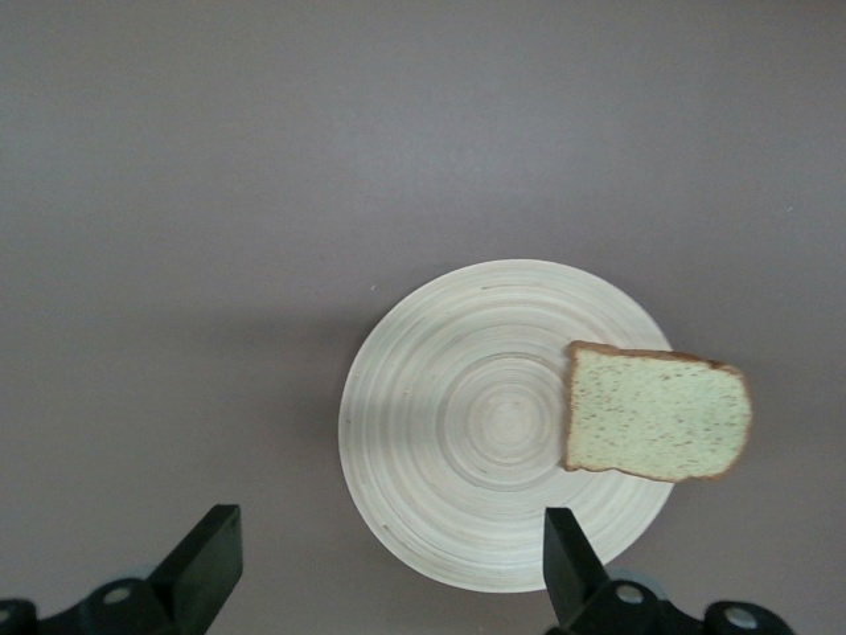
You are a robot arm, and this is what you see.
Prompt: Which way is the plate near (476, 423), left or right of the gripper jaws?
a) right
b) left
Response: a)

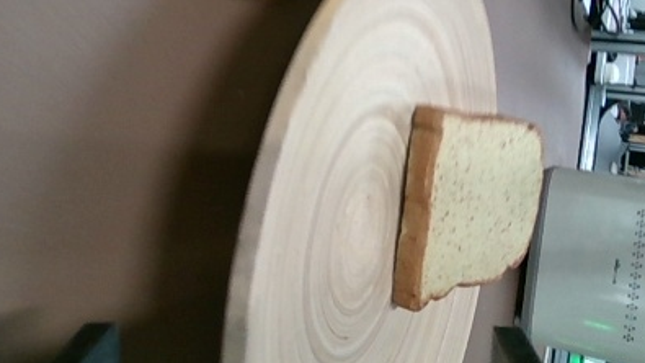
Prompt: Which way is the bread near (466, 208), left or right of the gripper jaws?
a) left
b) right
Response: b)

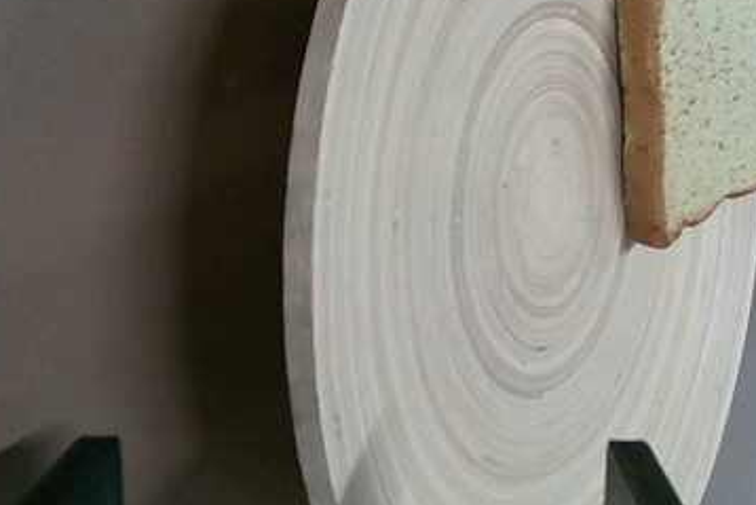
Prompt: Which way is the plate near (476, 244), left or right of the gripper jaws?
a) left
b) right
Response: b)

